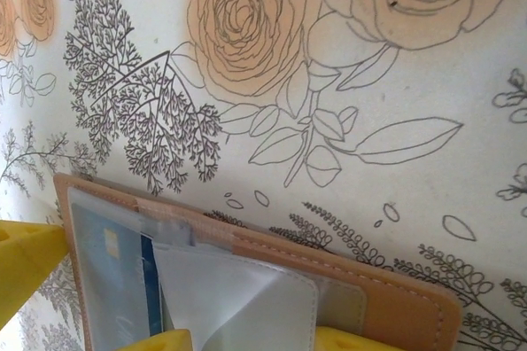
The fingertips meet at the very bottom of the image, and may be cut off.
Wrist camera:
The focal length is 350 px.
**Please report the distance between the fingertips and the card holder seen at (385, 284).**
about 3.9 centimetres

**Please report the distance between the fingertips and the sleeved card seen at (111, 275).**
about 8.0 centimetres

